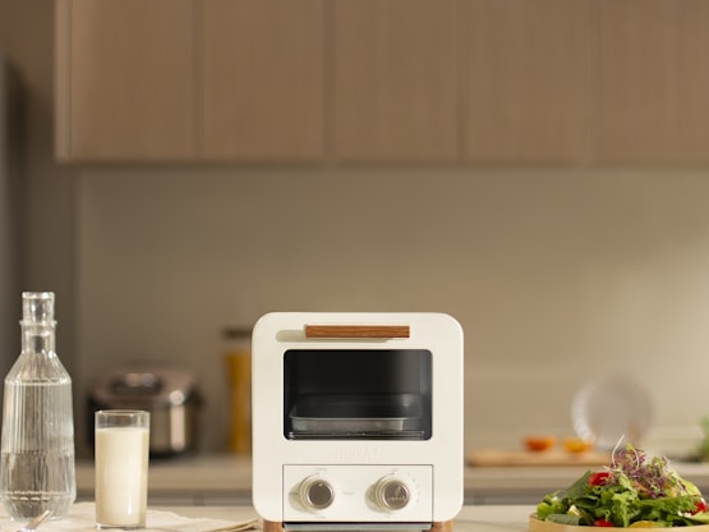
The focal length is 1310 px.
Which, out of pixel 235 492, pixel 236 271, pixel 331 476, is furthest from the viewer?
pixel 236 271

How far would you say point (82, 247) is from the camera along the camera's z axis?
12.1ft

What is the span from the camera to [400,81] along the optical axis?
3.35 metres

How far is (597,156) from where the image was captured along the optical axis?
3372mm

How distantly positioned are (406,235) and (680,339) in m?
0.84

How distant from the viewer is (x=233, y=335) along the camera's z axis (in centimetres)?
358

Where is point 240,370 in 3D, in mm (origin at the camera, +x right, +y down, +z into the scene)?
(-311, 284, 3586)

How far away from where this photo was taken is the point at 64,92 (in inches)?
129

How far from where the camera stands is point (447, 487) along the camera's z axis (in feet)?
5.59

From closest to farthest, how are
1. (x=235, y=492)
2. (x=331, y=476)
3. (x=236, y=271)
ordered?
1. (x=331, y=476)
2. (x=235, y=492)
3. (x=236, y=271)

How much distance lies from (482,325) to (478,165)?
467 mm

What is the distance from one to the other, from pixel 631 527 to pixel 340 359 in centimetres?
43

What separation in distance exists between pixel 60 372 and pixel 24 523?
8.2 inches

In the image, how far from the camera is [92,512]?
194 centimetres

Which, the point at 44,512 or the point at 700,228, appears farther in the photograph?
the point at 700,228

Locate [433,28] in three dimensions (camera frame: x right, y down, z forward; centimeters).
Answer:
(20, -61, 334)

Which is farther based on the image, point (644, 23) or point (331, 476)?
point (644, 23)

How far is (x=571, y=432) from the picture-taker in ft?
12.1

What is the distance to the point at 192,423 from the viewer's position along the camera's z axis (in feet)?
11.3

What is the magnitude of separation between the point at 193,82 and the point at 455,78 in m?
0.67

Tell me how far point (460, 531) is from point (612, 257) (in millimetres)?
2051

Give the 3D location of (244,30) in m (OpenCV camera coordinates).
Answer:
(-0.28, -0.60, 3.33)

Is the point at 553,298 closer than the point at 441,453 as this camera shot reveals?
No
